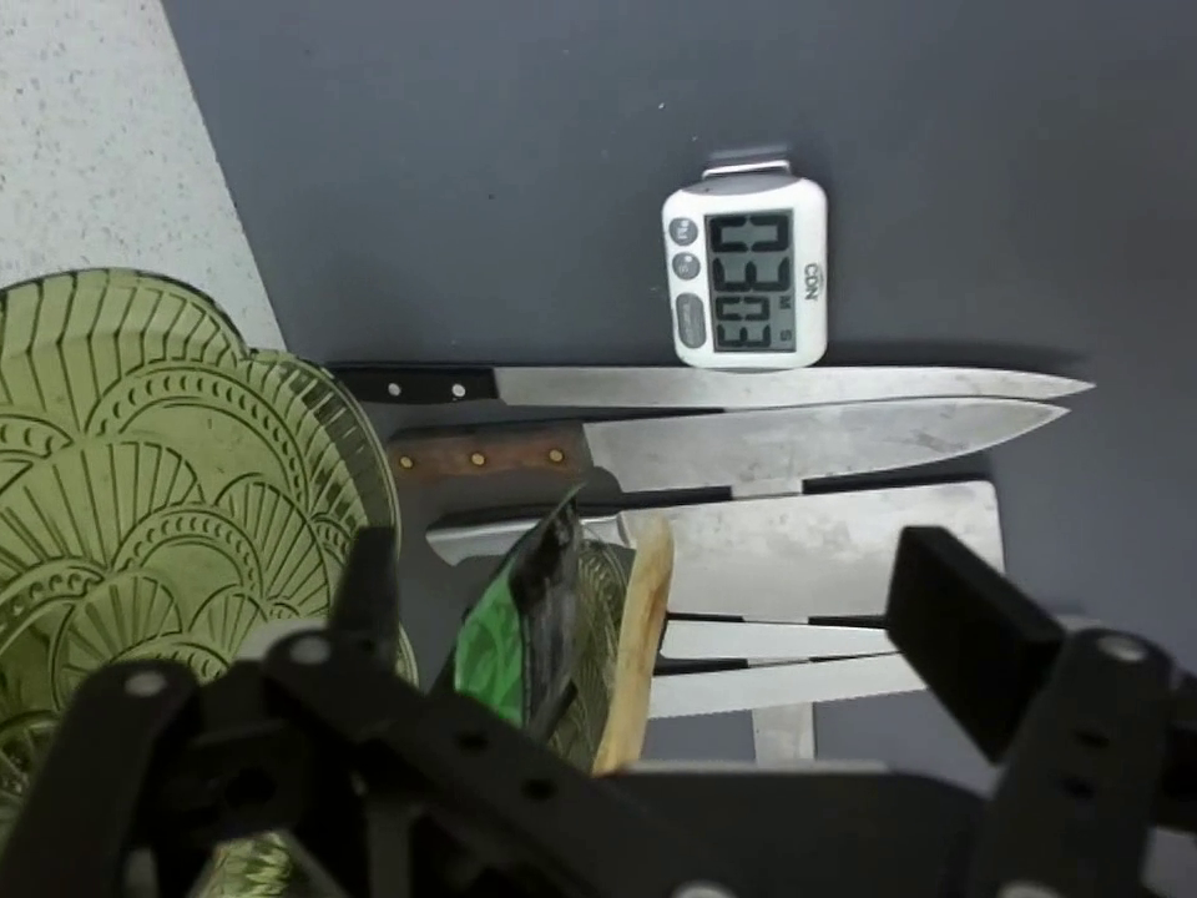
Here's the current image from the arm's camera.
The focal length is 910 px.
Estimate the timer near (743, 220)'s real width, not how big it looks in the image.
2.4 in.

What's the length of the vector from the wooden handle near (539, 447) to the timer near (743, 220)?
6.2 in.

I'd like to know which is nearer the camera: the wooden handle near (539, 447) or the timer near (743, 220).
The timer.

